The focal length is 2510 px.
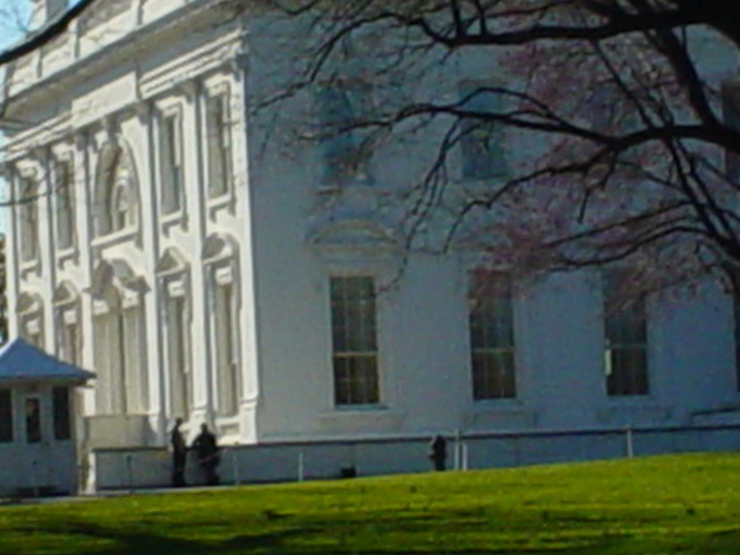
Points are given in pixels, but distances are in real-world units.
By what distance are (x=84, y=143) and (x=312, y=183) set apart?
10.2 metres

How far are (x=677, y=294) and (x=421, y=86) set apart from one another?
7.57m

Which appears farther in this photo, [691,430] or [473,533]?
[691,430]

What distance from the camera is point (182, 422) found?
2394 inches

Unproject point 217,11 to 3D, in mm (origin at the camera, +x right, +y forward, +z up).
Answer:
(-3422, 56423, 5997)

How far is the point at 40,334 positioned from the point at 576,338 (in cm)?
1843

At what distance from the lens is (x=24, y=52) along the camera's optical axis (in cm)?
2870

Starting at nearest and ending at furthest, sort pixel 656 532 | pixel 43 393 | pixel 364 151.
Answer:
pixel 656 532
pixel 364 151
pixel 43 393

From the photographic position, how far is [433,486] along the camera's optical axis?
1243 inches

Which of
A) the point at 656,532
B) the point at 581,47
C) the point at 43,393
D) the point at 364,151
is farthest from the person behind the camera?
the point at 43,393

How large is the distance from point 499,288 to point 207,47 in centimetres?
1034

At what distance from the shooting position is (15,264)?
73.9 meters

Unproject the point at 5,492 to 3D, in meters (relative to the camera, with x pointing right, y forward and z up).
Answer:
(-7.64, 52.56, -4.50)

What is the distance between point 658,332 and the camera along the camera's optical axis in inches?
2397

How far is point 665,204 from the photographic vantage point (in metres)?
43.5

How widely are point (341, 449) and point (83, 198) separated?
14775mm

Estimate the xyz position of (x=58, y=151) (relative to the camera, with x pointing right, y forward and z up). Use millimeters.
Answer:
(-8440, 67903, 3420)

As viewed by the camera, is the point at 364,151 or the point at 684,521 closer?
the point at 684,521

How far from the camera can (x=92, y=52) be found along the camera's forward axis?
65084mm

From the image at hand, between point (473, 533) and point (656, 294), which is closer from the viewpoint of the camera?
point (473, 533)

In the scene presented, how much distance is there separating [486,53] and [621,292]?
7.10m

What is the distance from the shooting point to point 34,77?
68.8 metres

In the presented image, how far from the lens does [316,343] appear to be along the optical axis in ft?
192
